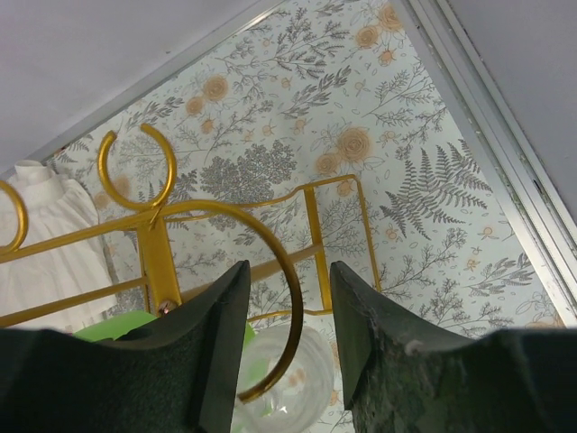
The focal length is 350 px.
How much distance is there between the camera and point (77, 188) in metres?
0.561

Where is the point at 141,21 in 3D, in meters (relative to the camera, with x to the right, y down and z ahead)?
(-0.202, -0.267, 0.467)

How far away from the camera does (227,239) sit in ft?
1.627

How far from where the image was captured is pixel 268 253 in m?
0.478

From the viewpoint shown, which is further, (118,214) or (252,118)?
(118,214)

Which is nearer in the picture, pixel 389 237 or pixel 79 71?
pixel 389 237

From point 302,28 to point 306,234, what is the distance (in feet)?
0.923

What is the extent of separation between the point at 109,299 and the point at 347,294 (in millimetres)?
524

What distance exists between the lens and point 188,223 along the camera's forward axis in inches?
20.26

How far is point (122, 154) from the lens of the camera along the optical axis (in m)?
0.554

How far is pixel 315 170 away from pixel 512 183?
0.767 feet

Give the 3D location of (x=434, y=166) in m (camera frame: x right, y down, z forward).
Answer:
(0.171, -0.065, 0.423)

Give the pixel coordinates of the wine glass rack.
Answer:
(158,244)

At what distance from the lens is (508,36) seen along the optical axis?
372mm

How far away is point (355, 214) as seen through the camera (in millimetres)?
447

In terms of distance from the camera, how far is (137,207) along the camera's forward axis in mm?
141

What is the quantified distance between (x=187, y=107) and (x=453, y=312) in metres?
0.456
